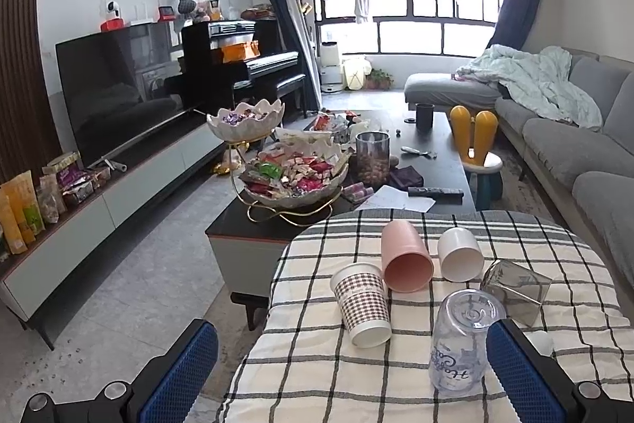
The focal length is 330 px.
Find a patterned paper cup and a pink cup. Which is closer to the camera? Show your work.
Patterned paper cup: pixel (357, 286), depth ≈ 39.9 cm
Pink cup: pixel (407, 262), depth ≈ 46.2 cm
Comparison: 39.9 < 46.2
Closer to the camera: patterned paper cup
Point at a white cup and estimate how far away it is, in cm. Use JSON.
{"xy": [460, 253], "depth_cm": 45.0}
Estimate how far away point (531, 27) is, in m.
2.482
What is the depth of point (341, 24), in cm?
394.5
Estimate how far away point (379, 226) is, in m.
0.613
